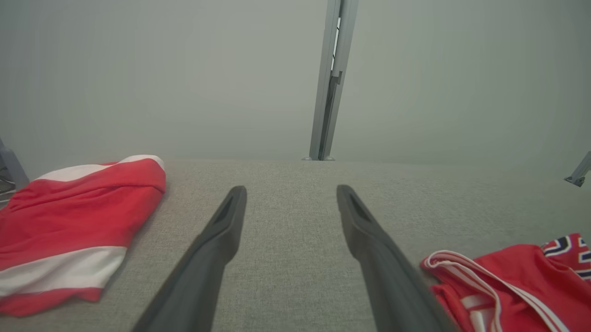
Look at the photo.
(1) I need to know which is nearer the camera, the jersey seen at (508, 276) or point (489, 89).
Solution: jersey seen at (508, 276)
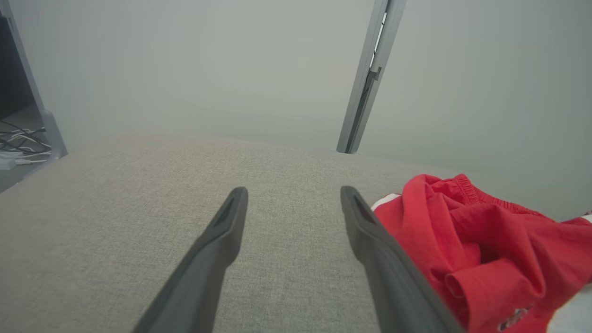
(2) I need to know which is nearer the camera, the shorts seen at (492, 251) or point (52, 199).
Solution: shorts seen at (492, 251)
